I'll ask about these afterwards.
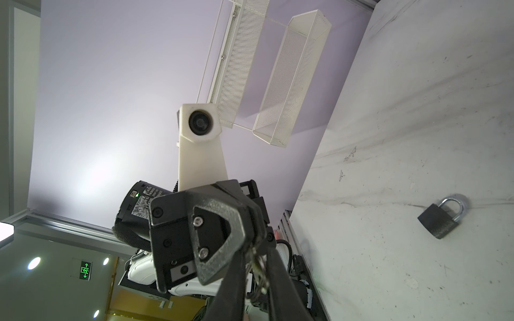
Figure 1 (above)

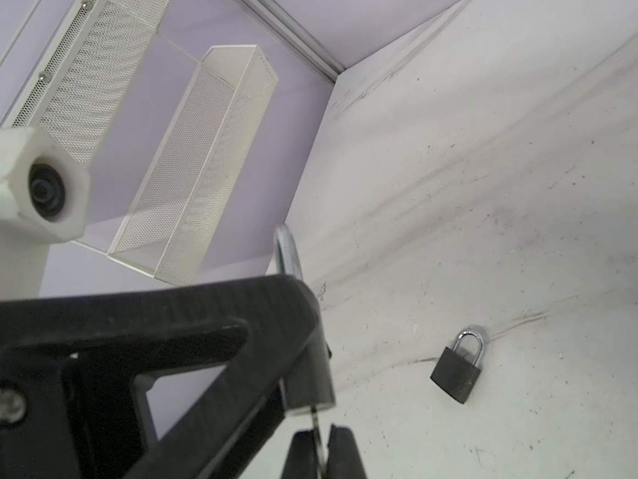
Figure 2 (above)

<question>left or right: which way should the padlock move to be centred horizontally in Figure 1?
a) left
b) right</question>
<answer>a</answer>
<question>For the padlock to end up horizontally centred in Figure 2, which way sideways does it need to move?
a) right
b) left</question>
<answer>b</answer>
